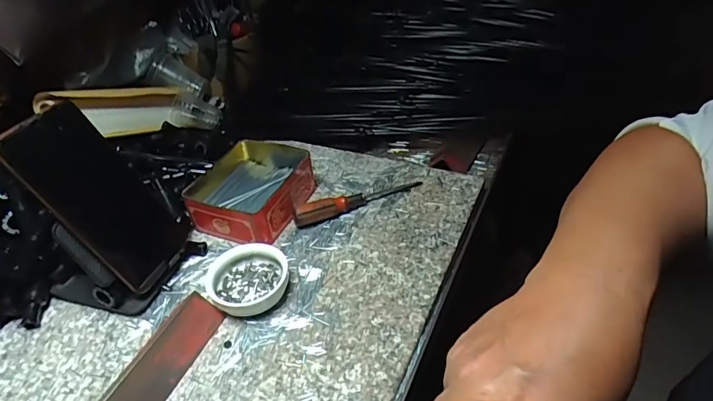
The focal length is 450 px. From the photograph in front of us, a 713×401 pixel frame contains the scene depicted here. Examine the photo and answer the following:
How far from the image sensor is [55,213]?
36.2 centimetres

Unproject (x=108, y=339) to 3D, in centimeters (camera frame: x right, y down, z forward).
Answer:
(-21.7, 12.2, 39.6)

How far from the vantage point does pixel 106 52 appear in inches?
24.33

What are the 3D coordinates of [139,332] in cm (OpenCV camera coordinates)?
(-19.2, 11.7, 40.0)

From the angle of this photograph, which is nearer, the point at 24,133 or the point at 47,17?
the point at 24,133

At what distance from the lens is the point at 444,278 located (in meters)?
0.421

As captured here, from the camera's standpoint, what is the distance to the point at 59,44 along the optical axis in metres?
0.551

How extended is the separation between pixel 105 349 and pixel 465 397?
32.8 cm

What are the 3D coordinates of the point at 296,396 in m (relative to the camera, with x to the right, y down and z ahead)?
(-0.045, 0.147, 0.339)

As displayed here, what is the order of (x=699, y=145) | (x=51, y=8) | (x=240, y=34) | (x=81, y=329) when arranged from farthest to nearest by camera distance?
(x=240, y=34) → (x=51, y=8) → (x=81, y=329) → (x=699, y=145)

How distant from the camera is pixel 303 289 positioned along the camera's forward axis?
0.418 meters

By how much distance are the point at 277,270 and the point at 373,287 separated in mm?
92

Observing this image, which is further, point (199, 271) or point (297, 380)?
point (199, 271)

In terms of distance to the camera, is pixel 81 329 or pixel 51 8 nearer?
pixel 81 329

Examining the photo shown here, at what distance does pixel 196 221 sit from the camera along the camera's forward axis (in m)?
0.486

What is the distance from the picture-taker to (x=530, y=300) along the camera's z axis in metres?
0.224

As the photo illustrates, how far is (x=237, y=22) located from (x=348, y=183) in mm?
396

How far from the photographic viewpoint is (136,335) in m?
0.397

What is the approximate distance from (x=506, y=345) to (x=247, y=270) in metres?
0.284

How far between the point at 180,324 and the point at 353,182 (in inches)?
9.99

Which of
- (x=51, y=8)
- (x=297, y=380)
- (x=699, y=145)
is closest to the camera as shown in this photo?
(x=699, y=145)

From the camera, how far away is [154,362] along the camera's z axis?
13.87 inches

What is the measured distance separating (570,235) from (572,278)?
3.8 centimetres
